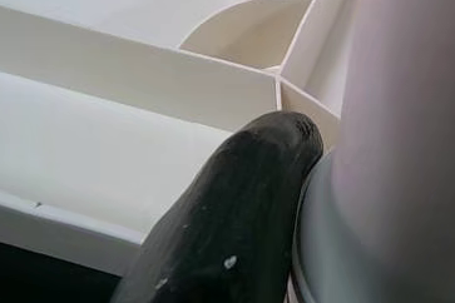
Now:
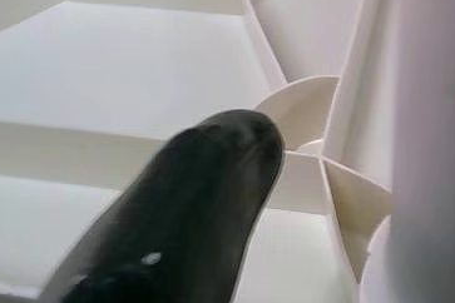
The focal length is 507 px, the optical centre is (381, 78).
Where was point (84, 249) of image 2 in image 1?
on the gripper
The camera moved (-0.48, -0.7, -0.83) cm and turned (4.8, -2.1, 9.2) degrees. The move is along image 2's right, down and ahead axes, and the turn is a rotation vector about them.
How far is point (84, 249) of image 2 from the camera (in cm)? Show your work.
Same point in image 1: it moves with the camera, so can't triangulate
Depth by eye ≈ 5.9 cm
